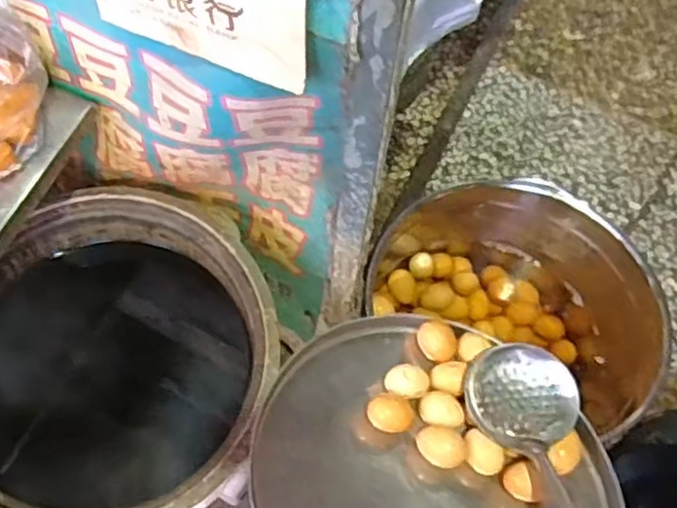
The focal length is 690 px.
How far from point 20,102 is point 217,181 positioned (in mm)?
246

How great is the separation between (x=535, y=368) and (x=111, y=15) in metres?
0.570

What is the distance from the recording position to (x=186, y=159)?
30.51 inches

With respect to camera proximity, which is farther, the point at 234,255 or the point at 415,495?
the point at 234,255

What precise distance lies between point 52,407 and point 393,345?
413mm

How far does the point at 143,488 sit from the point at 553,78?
3.934ft

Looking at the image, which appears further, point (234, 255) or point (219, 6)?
point (234, 255)

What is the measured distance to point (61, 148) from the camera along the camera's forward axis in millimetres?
744

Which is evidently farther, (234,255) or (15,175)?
(234,255)

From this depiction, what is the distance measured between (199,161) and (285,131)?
12.2 centimetres

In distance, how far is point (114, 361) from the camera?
2.814 ft

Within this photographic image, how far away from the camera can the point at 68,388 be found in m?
0.774

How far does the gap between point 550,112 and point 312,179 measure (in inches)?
32.53

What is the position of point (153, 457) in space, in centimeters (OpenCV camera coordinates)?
(-19.3, 21.0, 67.8)

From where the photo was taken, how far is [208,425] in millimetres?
729

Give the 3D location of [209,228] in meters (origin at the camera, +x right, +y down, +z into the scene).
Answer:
(-0.164, -0.032, 0.838)

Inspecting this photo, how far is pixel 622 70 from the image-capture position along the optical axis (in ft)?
5.021

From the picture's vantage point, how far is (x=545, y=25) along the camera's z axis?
1571 mm

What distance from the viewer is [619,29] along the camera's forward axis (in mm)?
1569

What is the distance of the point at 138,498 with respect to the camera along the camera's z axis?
65.6 cm

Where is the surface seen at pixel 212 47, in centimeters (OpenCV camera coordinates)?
(-11.0, -17.5, 57.9)

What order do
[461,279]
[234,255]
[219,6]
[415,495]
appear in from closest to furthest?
[219,6] → [415,495] → [234,255] → [461,279]

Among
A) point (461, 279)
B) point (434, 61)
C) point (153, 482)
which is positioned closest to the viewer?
point (153, 482)
